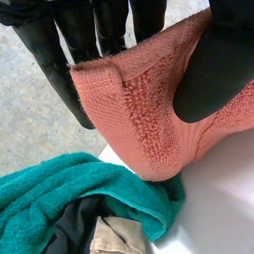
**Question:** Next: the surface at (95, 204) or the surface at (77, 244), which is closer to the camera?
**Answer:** The surface at (77, 244)

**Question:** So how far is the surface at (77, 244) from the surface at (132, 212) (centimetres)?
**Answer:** Approx. 8.2 centimetres

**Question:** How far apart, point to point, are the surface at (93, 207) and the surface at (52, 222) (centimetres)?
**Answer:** Approx. 5.0 centimetres

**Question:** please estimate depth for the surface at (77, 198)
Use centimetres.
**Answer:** Approx. 27.3 centimetres

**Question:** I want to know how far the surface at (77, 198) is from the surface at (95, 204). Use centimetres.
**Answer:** Approx. 2.4 centimetres

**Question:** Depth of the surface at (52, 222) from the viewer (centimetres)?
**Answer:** Approx. 25.3 centimetres

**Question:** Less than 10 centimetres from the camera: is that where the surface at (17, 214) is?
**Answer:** No

